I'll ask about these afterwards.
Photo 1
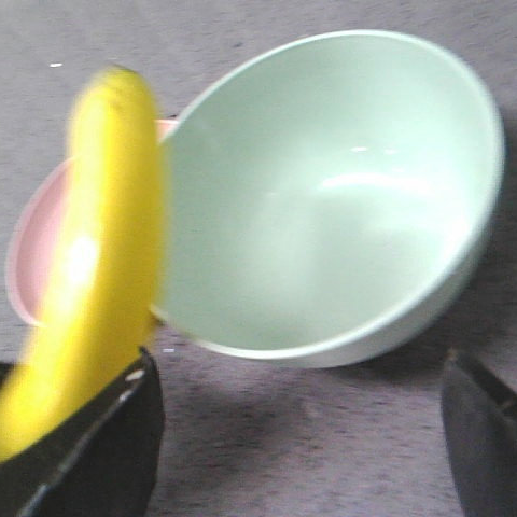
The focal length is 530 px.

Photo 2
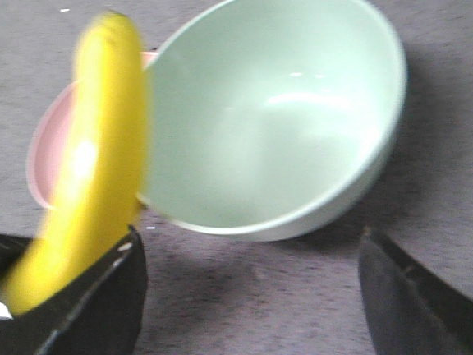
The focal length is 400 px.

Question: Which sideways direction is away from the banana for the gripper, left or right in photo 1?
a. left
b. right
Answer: b

